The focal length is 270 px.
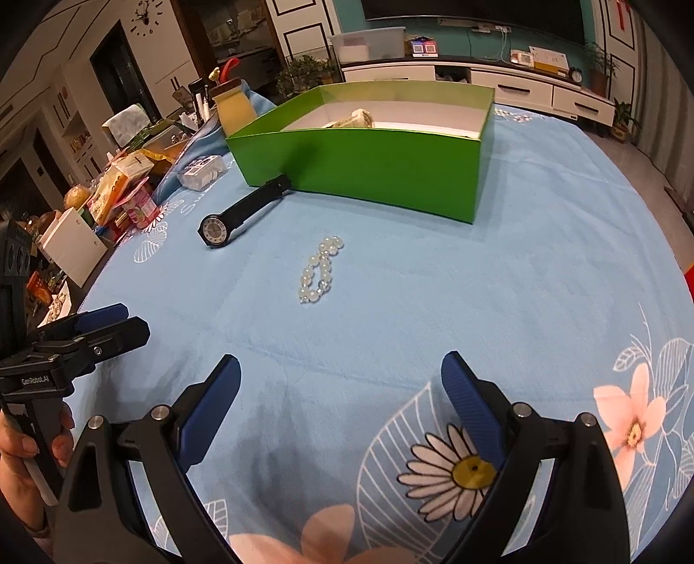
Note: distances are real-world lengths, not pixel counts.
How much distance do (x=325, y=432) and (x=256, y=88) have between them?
3.776 metres

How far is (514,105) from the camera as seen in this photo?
1.206 m

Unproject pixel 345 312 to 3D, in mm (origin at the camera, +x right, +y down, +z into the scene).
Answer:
(1, 20, 172)

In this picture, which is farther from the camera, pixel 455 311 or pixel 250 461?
pixel 455 311

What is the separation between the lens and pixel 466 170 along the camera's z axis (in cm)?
16.0

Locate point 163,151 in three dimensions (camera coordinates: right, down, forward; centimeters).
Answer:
(-40.0, -29.2, 44.2)

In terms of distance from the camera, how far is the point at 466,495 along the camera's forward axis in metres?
0.090

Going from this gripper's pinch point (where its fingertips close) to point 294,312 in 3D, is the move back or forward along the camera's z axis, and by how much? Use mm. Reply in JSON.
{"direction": "forward", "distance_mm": 52}

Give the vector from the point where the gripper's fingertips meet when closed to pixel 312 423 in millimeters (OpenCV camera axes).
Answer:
(-18, 41, 3)

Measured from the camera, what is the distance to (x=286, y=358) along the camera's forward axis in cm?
16.1

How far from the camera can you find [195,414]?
7.1 cm

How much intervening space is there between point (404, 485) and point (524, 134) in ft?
1.436

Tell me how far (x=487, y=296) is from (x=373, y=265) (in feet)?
0.271

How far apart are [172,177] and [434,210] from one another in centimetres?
43.2

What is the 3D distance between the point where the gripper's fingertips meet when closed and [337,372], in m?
0.025

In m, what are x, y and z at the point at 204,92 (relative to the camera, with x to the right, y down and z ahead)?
(-0.306, -0.418, 0.417)

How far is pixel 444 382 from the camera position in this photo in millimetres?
111

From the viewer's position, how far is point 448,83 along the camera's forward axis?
0.254 metres

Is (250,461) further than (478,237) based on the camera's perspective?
No

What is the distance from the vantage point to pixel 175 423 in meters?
0.064

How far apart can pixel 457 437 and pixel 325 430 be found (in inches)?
2.76

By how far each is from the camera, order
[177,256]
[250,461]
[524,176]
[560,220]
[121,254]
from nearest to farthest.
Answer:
[250,461], [560,220], [524,176], [177,256], [121,254]

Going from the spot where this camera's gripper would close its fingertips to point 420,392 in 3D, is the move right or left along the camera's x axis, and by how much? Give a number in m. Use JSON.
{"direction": "right", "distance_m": 0.041}

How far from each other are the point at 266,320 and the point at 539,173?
0.313m

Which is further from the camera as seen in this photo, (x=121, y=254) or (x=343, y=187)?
(x=121, y=254)

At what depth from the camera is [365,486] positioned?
105mm

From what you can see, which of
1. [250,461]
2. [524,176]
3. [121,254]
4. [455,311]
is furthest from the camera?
[121,254]
